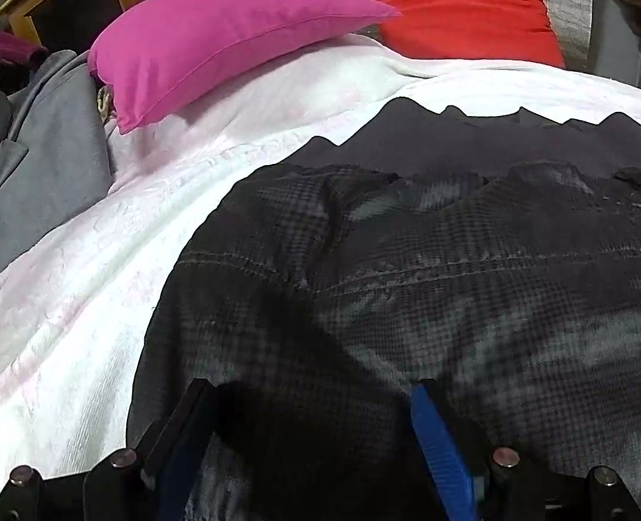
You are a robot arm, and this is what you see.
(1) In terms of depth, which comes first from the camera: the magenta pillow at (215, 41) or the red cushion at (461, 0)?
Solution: The magenta pillow.
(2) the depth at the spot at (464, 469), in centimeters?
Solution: 6.7 cm.
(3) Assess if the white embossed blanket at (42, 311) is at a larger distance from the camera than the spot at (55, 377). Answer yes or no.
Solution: Yes.
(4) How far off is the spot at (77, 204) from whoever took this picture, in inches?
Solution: 16.4 in.
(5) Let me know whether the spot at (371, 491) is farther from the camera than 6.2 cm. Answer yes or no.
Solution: Yes.
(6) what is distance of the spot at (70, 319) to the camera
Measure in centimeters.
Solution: 25.8 cm.
